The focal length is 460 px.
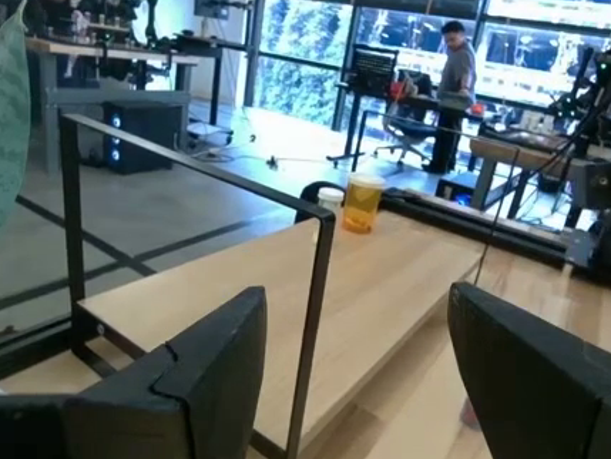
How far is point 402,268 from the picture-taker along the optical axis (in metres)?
0.49

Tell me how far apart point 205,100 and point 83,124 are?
14.313 ft

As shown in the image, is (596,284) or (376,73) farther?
(376,73)

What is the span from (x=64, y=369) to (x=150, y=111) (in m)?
3.05

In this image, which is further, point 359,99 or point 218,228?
point 359,99

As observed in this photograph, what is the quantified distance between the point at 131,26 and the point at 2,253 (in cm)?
177.0

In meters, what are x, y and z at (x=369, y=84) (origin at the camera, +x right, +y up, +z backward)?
(0.525, 1.180, -3.738)

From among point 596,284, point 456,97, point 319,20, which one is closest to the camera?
point 596,284

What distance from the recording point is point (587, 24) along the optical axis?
3.45m

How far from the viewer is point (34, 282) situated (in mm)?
1993

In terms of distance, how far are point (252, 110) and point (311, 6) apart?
3.698ft

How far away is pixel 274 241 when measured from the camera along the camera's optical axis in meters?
0.50

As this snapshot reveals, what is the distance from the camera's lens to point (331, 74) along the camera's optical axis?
168.53 inches

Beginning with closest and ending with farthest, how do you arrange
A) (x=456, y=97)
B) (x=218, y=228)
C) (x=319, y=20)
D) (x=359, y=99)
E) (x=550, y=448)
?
(x=550, y=448)
(x=218, y=228)
(x=456, y=97)
(x=359, y=99)
(x=319, y=20)

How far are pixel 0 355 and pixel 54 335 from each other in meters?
0.04

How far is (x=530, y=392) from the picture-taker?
0.07m

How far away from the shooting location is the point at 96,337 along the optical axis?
1.184 feet

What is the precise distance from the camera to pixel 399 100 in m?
3.64

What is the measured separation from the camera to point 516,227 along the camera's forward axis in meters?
0.79

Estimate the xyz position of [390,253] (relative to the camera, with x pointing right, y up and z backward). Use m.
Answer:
(0.097, -0.027, -0.523)

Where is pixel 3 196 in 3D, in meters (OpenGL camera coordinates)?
(-0.117, 0.013, -0.180)

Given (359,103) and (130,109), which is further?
(359,103)

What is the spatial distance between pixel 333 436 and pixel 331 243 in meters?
0.18
